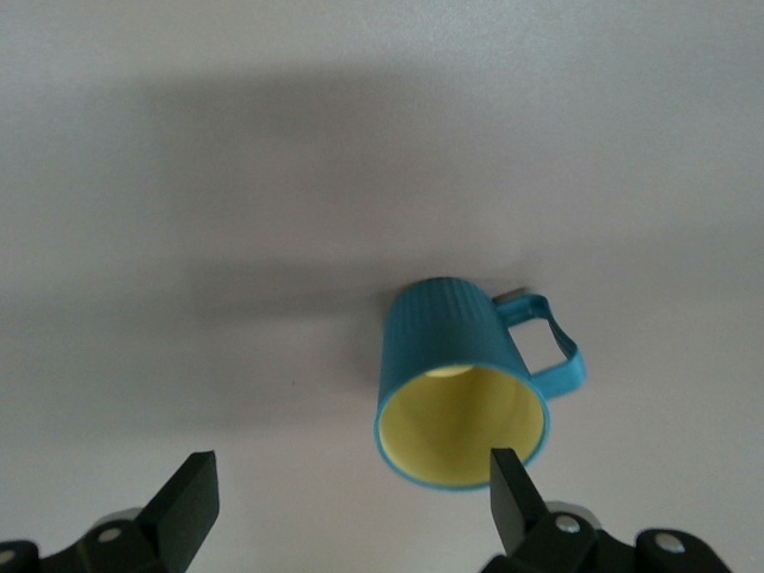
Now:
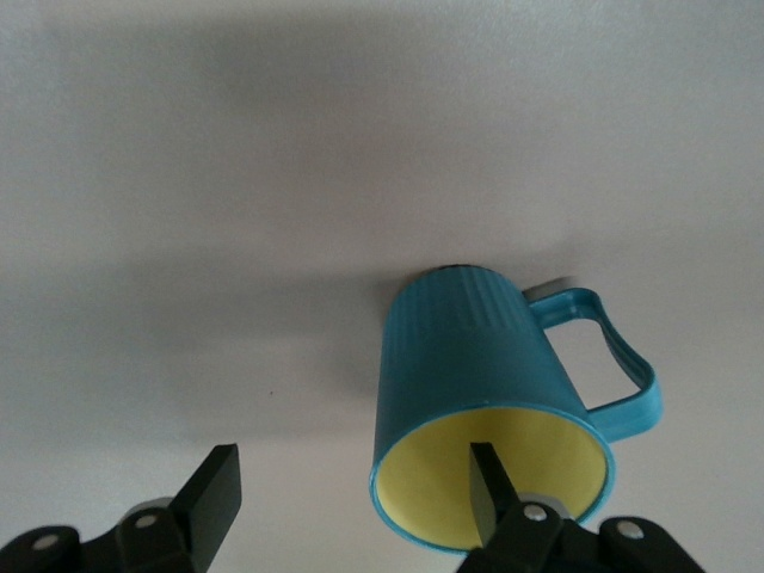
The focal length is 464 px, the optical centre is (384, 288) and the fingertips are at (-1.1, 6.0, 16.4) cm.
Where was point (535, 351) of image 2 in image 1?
[497, 336]
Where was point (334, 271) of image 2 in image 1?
[347, 282]
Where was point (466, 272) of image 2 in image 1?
[447, 282]
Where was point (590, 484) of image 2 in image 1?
[533, 431]
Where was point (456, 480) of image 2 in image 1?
[436, 430]
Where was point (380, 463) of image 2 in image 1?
[382, 411]
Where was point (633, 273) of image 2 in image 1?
[576, 282]
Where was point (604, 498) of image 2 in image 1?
[544, 443]
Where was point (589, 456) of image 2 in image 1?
[533, 410]
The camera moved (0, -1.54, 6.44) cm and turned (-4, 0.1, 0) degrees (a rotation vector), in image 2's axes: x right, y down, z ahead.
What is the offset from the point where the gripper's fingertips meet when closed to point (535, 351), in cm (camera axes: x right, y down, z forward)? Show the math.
Same point in image 1: (497, 336)
Lens distortion: small
Without the rotation = (497, 336) rotated by (4, -0.1, 0) degrees = (496, 303)
Parallax in y = 303 − 351 = -48 px
Pixels from centre = 303 − 288 = 15 px
Depth = (focal length × move down − pixels from centre × move ahead) / parallax = (464 × (-1.54) − 15 × 6.44) / (-48) = (-714.56 − 96.6) / (-48) = -811.16 / (-48) = 16.9 cm
Right of the camera = (x − centre x) × depth / focal length = (535 − 384) × 16.9 / 464 = 5.5 cm
Down from the camera = (y − centre y) × depth / focal length = (351 − 288) × 16.9 / 464 = 2.3 cm
Offset = (right, down, depth) − fingertips = (5.5, 2.3, 16.9) − (-1.1, 6.0, 16.4) = (6.6, -3.7, 0.5) cm
Is that point where the fingertips would close? no
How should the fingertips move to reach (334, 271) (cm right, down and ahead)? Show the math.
Same point in image 1: (347, 282)
Lens distortion: small
Without the rotation = (347, 282) rotated by (4, -0.1, 0) degrees = (346, 250)
Parallax in y = 250 − 271 = -21 px
Pixels from centre = 250 − 288 = -38 px
Depth = (focal length × move down − pixels from centre × move ahead) / parallax = (464 × (-1.54) − (-38) × 6.44) / (-21) = (-714.56 − (-244.72)) / (-21) = -469.84 / (-21) = 22.4 cm
Right of the camera = (x − centre x) × depth / focal length = (334 − 384) × 22.4 / 464 = -2.4 cm
Down from the camera = (y − centre y) × depth / focal length = (271 − 288) × 22.4 / 464 = -0.8 cm
Offset = (right, down, depth) − fingertips = (-2.4, -0.8, 22.4) − (-1.1, 6.0, 16.4) = (-1.3, -6.8, 6.0) cm
Is that point where the fingertips would close? no
